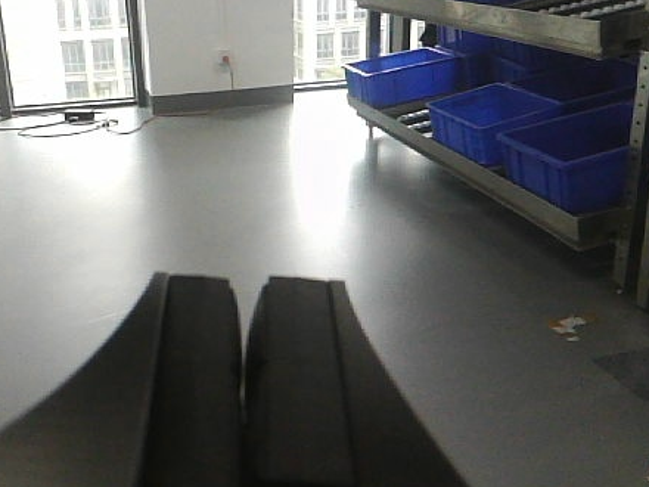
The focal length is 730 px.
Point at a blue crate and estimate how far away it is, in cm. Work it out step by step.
Position in the image: (413, 74)
Opposite edges: (348, 89), (459, 65)
Span in the image = sqrt((459 - 348)^2 + (89 - 65)^2) = 114 px
Physical span ≈ 50.5 cm
Distance from the camera = focal length * physical span / span in the image = 730 * 50.5 / 114 = 323.4 cm
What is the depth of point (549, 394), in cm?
156.6
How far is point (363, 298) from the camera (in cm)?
201.6
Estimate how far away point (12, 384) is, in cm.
167.2
